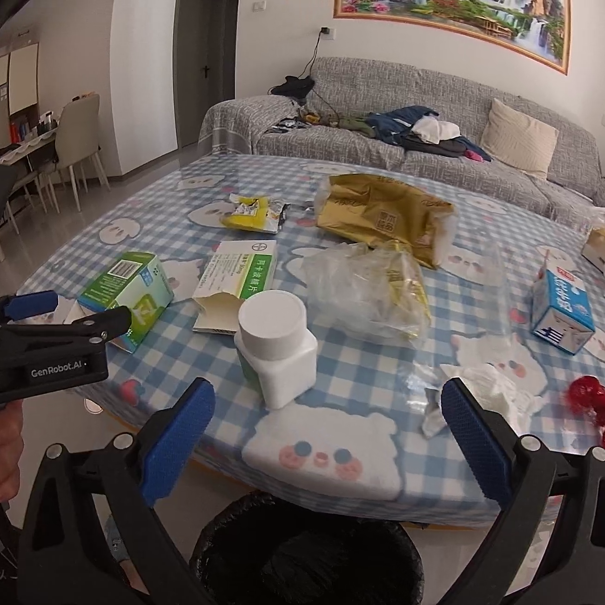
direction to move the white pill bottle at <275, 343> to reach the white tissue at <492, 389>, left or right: right
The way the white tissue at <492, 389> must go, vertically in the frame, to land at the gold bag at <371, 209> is up.
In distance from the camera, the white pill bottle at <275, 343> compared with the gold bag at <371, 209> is closer.
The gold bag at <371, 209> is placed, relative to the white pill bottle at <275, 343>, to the right in this shot.
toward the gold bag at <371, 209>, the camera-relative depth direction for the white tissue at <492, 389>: farther
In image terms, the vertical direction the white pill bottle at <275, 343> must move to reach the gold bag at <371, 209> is up.
